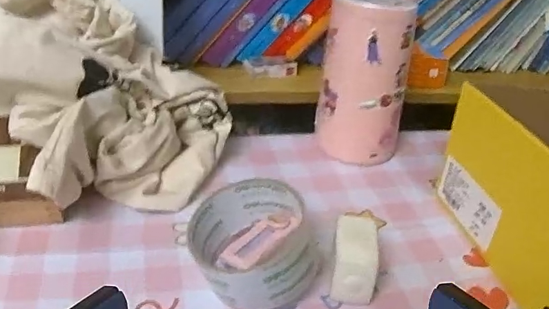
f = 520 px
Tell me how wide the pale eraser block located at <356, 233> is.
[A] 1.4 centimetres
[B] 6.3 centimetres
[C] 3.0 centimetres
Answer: [C]
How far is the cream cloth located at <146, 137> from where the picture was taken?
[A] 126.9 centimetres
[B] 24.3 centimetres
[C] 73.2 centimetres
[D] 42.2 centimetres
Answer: [D]
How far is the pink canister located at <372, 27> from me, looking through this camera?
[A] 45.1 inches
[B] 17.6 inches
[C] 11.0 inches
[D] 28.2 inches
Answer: [B]
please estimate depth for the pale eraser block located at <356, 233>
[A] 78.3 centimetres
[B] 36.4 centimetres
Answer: [B]
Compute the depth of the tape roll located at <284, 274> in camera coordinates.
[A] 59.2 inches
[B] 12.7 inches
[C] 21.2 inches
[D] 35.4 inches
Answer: [B]
